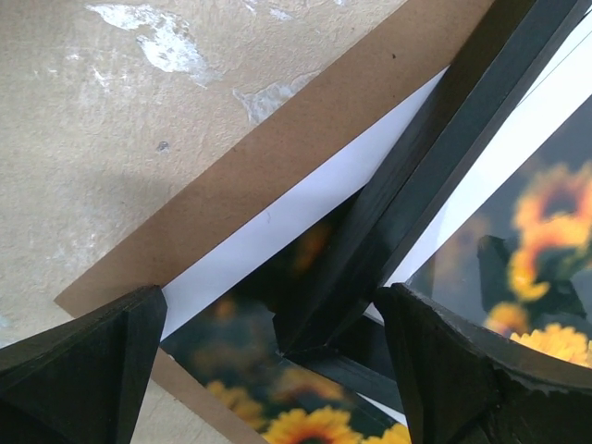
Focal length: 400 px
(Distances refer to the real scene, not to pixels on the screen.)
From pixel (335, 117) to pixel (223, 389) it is 0.122 m.
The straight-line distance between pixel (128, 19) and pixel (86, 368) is 0.103 m.
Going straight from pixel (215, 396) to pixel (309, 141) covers 0.115 m.
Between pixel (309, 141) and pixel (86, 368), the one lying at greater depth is pixel (309, 141).
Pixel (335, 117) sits 0.143 m from the camera.
